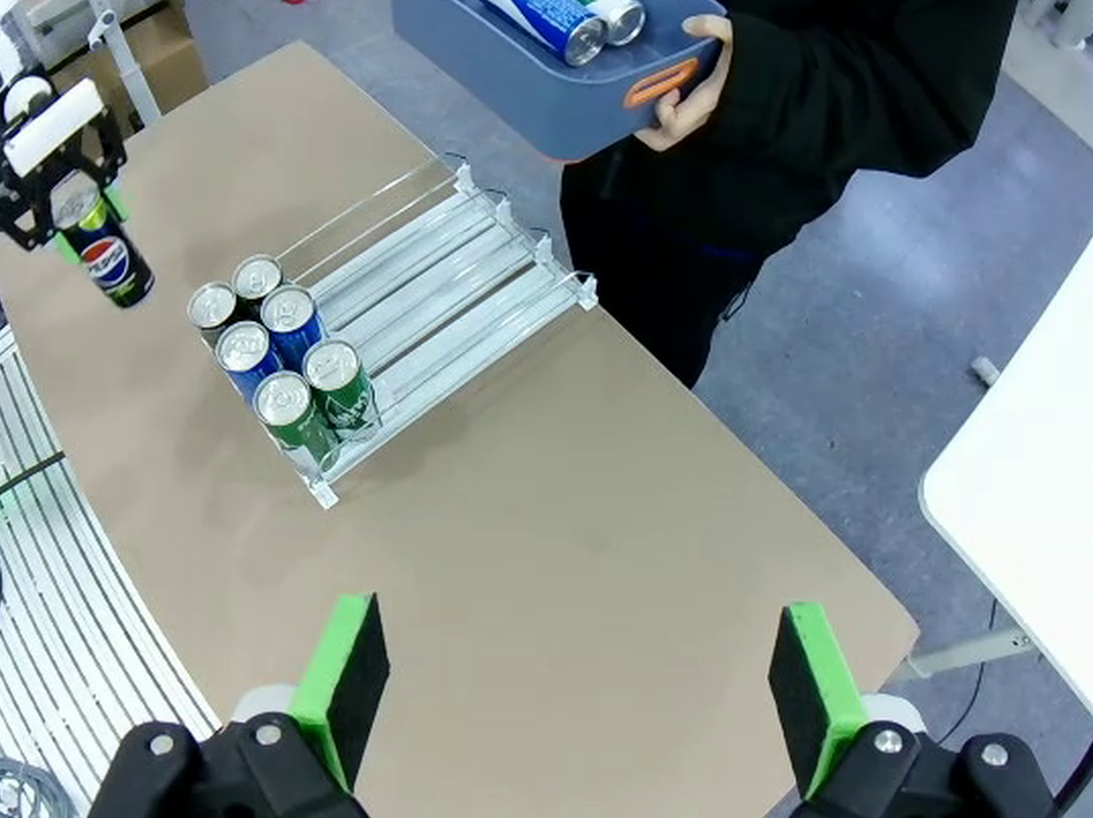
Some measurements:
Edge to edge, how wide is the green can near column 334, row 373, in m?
The green can near column 334, row 373: about 0.054 m.
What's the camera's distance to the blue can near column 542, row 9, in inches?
Estimated at 22.8 in.
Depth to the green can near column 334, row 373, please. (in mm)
Maybe 618 mm.
